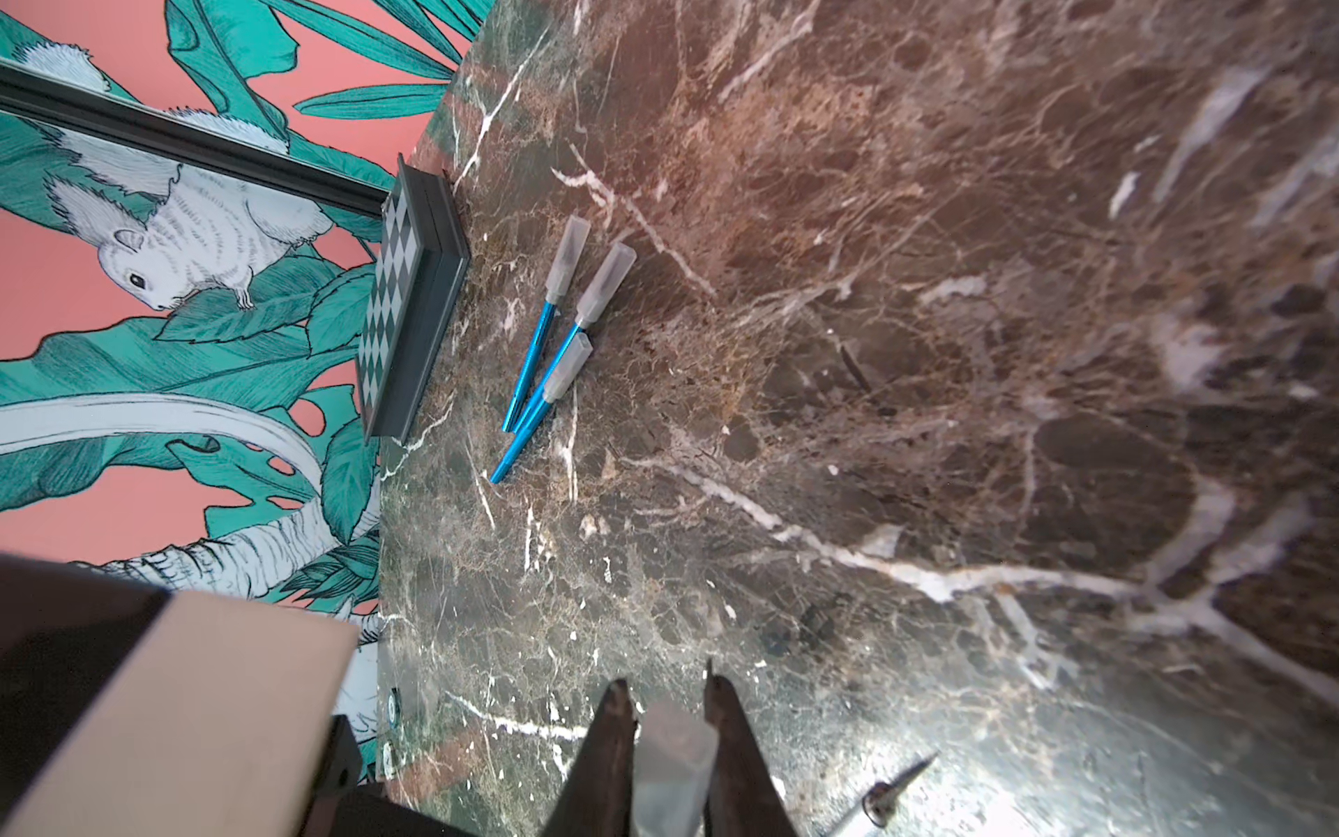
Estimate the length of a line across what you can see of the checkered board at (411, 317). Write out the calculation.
Actual size ≈ 25.2 cm
Edges: (391, 436), (436, 175)
Size in pixels = √((436 − 391)² + (436 − 175)²) = 265 px
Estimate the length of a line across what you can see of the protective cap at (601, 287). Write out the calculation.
Actual size ≈ 4.7 cm
Edges: (579, 325), (627, 247)
Size in pixels = √((627 − 579)² + (325 − 247)²) = 92 px
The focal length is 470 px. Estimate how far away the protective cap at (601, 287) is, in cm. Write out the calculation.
Depth = focal length × actual size ÷ size in pixels = 470 × 4.7 ÷ 92 = 24.0 cm
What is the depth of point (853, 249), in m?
0.148
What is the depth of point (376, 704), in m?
0.598
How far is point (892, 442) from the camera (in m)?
0.137
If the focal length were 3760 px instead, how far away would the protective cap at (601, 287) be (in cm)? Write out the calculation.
Depth = focal length × actual size ÷ size in pixels = 3760 × 4.7 ÷ 92 = 192.1 cm
